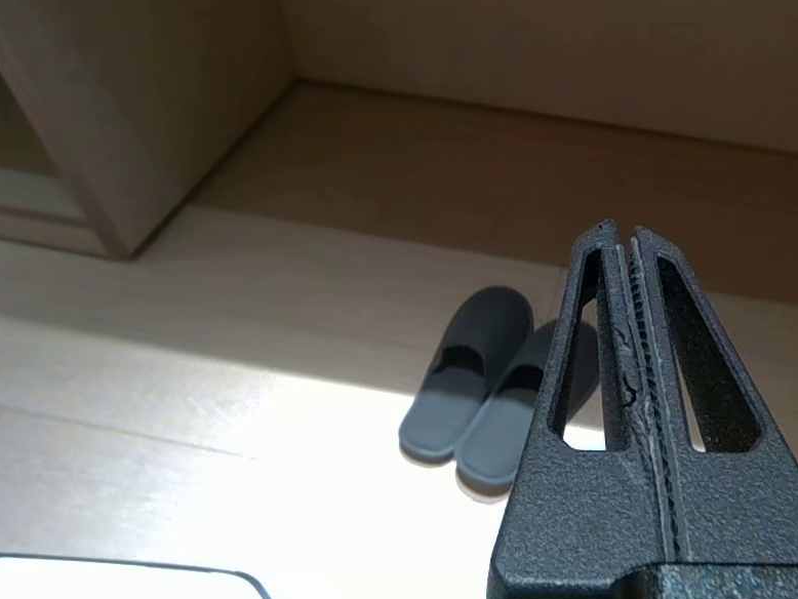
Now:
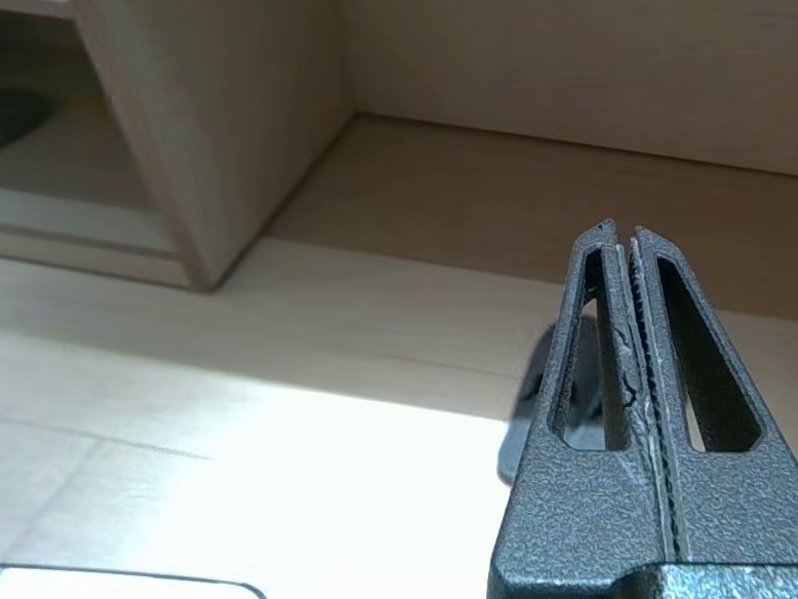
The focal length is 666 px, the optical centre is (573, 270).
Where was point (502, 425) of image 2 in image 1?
[409, 397]
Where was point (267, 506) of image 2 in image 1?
[166, 477]
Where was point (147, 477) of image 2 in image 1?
[46, 447]
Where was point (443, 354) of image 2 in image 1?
[360, 326]
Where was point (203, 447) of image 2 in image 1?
[107, 418]
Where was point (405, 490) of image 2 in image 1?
[307, 462]
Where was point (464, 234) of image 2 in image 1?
[394, 204]
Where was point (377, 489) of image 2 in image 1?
[279, 461]
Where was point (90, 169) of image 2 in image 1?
[9, 135]
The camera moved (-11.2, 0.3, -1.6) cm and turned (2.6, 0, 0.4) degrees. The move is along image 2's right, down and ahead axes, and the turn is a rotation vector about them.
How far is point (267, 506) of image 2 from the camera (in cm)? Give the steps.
Same point in image 1: (166, 477)
Lens distortion: small
Without the rotation = (166, 477) rotated by (-2.6, 0, -0.4) degrees = (161, 514)
Parallax in x = 161 - 267 = -106 px
Pixels from centre = 161 - 573 = -412 px
Depth = (focal length * move right - pixels from centre * move ahead) / parallax = (666 * (-11.2) - (-412) * (-1.6)) / (-106) = (-7459.2 - 659.2) / (-106) = -8118.4 / (-106) = 76.6 cm
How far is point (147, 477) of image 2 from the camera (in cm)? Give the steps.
Same point in image 1: (46, 447)
Lens distortion: small
Without the rotation = (46, 447) rotated by (-2.6, 0, -0.4) degrees = (40, 484)
Parallax in x = 40 - 147 = -107 px
Pixels from centre = 40 - 573 = -533 px
Depth = (focal length * move right - pixels from centre * move ahead) / parallax = (666 * (-11.2) - (-533) * (-1.6)) / (-107) = (-7459.2 - 852.8) / (-107) = -8312 / (-107) = 77.7 cm
